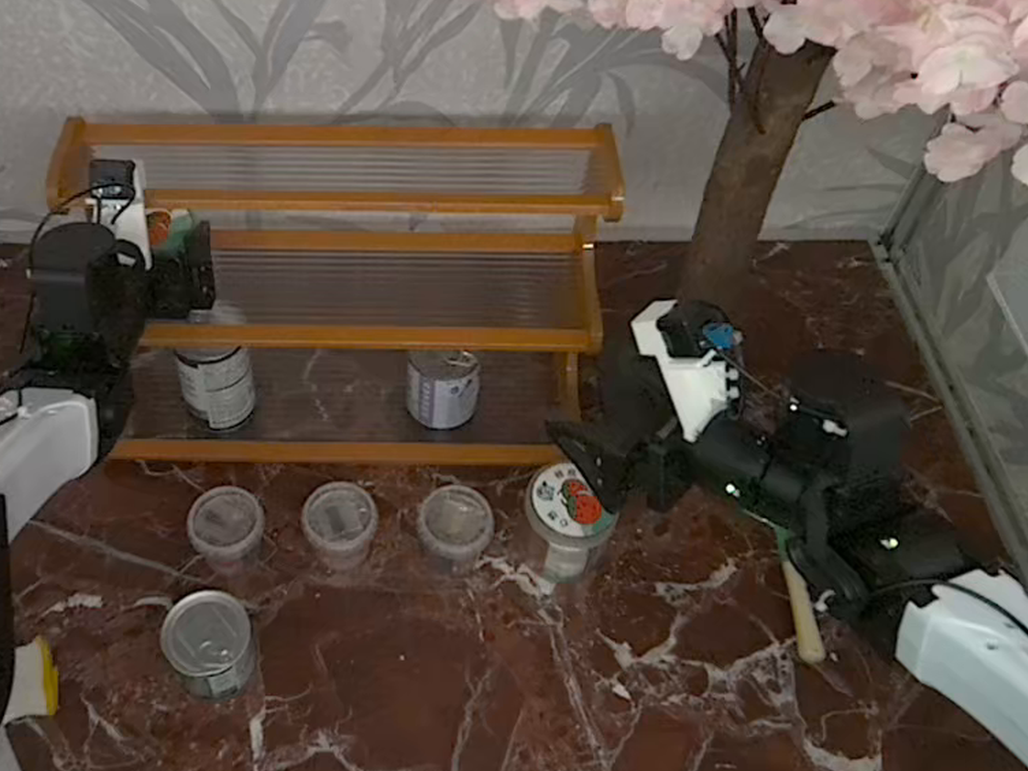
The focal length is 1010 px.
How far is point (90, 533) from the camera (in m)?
0.982
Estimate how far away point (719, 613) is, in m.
0.929
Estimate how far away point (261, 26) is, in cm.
105.7
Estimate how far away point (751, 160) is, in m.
0.828
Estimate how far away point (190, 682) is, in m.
0.846
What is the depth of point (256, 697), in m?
0.878
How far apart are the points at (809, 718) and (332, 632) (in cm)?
42.1
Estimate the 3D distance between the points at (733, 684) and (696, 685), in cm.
3.2
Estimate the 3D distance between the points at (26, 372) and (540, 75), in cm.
65.2
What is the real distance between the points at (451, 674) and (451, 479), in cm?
20.3
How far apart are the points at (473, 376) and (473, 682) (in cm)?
28.6
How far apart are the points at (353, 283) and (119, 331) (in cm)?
45.3
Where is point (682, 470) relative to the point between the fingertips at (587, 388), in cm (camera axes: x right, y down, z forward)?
5.0, 5.2, -7.7
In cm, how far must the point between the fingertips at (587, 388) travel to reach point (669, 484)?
10.8
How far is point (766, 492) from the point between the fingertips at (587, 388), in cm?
16.2
